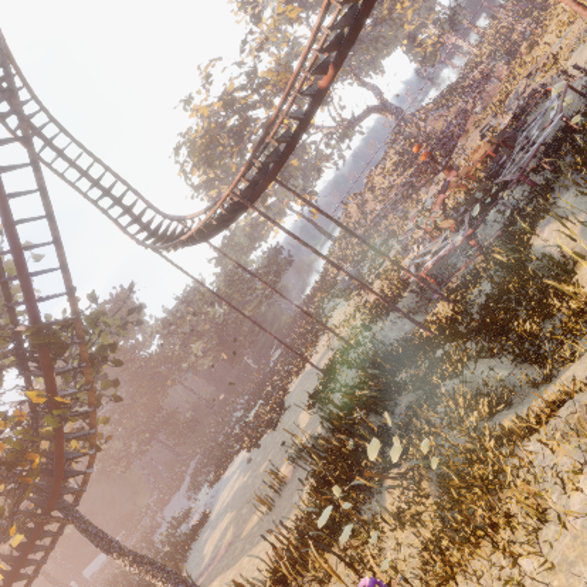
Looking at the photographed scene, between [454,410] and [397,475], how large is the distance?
199 centimetres

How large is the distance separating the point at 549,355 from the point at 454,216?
1054cm

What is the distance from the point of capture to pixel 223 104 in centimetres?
4533

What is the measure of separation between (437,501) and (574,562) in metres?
3.71

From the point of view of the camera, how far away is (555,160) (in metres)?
17.6

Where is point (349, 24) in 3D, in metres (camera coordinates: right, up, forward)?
(1.61, 7.95, 12.86)

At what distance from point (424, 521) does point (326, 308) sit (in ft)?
121

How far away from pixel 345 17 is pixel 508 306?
10.1 m

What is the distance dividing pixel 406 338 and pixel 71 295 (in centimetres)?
1403

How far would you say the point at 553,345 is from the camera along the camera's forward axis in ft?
38.8

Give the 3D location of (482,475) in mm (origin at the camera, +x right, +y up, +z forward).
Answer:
(3043, -2914, 7917)

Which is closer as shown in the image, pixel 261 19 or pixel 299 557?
pixel 299 557

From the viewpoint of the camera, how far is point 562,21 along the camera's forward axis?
35102 mm

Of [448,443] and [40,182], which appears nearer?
[448,443]

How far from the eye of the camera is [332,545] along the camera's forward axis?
12.5 metres

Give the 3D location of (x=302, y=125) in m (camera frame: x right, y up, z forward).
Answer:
(0.28, 5.96, 15.52)

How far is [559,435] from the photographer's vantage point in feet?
24.8

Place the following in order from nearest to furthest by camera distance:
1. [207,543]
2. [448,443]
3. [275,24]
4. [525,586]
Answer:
[525,586] < [448,443] < [207,543] < [275,24]

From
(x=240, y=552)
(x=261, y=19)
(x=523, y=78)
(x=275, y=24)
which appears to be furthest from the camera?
(x=261, y=19)

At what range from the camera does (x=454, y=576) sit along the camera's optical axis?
7510 millimetres

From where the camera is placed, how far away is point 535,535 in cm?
661

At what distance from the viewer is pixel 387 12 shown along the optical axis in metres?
49.6
